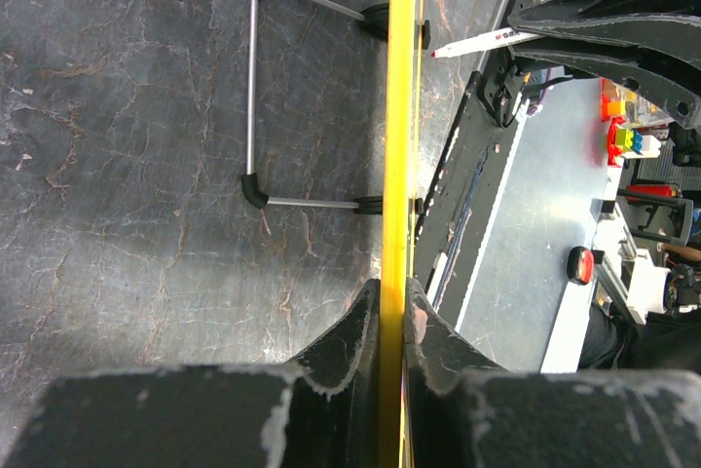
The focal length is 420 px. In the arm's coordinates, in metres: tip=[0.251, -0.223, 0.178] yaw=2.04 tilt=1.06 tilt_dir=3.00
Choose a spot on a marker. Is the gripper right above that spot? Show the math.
Marker: pixel (499, 38)
Where the gripper would land: (200, 248)
Gap right in the image ~ 0.138 m
Gap up in the image ~ 0.131 m
Image right, in the arm's axes = (cos(yaw), sin(yaw)) = (cos(2.04), sin(2.04)) = (-0.452, 0.892)
Image up, in the arm's axes = (-sin(yaw), cos(yaw)) = (-0.892, -0.452)
Move = gap right * image right + gap up * image up = 0.138 * (-0.452, 0.892) + 0.131 * (-0.892, -0.452) = (-0.179, 0.064) m
New position = tip + move = (0.251, -0.223) + (-0.179, 0.064) = (0.072, -0.159) m
Length of the move = sqrt((-0.179)**2 + 0.064**2) = 0.190 m
Lined up (within 0.02 m)? 0.190 >= 0.02, so no
